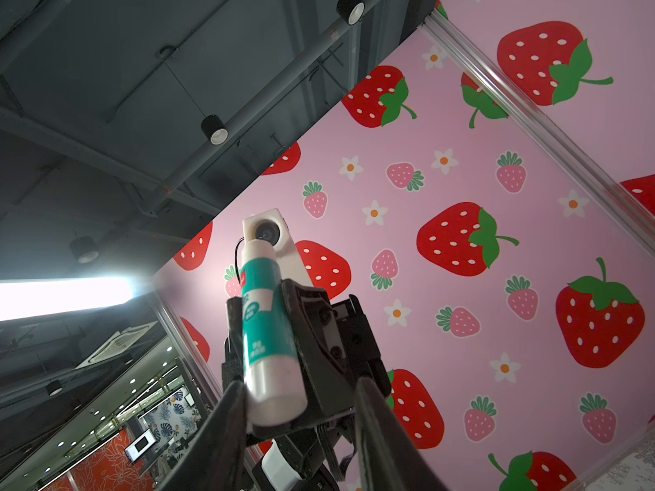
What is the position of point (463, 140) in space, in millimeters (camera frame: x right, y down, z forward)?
(329, -241, 712)

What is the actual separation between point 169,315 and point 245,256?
713mm

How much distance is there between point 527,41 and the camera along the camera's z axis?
0.60m

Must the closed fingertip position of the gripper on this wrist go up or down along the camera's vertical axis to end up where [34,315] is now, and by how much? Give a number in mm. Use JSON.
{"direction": "down", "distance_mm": 65}

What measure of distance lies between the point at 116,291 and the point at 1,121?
1.72 m

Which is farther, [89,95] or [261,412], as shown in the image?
[89,95]

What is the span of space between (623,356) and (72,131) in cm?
293.6

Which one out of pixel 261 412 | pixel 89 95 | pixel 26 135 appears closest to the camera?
pixel 261 412

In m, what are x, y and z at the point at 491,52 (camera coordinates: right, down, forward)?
(0.378, -0.418, 0.676)

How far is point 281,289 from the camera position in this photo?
0.12 m

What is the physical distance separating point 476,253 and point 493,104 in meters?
0.34

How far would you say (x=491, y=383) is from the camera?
669mm

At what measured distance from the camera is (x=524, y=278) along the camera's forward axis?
0.68 meters

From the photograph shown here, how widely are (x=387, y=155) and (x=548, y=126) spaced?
352mm

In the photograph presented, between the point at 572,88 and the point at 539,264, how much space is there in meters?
0.34

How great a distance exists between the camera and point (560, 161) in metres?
0.69

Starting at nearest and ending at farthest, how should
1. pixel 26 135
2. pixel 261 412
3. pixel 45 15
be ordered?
pixel 261 412, pixel 45 15, pixel 26 135

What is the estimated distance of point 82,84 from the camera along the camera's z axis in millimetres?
1815

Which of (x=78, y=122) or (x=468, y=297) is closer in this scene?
(x=468, y=297)

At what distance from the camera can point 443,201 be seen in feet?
2.31

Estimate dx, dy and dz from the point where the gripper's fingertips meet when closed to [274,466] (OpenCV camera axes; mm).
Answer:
(-75, 271, 330)

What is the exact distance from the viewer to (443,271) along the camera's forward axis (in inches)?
27.29

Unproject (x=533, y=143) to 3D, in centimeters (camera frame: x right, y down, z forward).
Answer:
(48.3, -22.7, 70.2)

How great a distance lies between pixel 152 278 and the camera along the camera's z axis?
28.55 inches

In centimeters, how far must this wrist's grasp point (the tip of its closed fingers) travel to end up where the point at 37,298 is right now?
60.8

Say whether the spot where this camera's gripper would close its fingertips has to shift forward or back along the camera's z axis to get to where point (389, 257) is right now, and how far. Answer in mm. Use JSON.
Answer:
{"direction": "forward", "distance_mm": 606}
